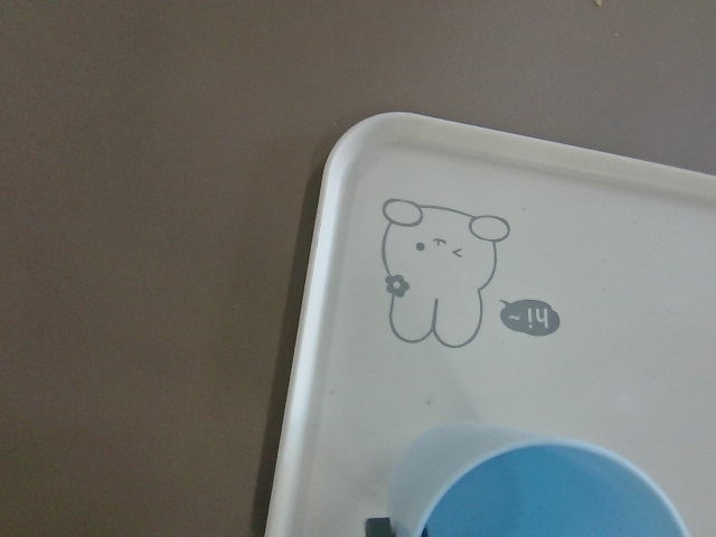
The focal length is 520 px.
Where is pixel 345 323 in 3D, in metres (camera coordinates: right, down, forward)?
(-0.006, 0.023, 0.227)

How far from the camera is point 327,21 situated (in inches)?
9.63

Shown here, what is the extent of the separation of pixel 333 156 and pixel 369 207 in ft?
0.092

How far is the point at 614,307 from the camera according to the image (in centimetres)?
24.5

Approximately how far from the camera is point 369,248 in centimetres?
23.3

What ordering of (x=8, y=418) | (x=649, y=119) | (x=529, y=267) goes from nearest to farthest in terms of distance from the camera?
1. (x=8, y=418)
2. (x=529, y=267)
3. (x=649, y=119)

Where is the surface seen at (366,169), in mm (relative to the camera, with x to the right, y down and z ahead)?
(4, -46, 237)

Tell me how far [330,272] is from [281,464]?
82 mm

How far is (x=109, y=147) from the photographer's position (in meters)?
0.223

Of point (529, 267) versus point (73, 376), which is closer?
point (73, 376)

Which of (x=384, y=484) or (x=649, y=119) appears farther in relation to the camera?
(x=649, y=119)

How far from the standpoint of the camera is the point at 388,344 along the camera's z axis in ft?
0.749

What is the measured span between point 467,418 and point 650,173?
0.149 metres

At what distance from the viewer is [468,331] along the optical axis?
0.767 ft

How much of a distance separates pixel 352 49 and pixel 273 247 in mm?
101

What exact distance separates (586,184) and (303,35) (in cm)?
15.2

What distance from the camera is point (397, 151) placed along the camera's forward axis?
23.9 centimetres

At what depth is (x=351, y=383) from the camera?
224mm

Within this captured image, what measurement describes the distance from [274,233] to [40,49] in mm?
129

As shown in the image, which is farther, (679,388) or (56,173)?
(679,388)

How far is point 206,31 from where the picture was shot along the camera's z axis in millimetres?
236

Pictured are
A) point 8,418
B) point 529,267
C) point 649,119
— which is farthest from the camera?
point 649,119

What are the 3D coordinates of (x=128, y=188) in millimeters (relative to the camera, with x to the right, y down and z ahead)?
(-98, -36, 222)
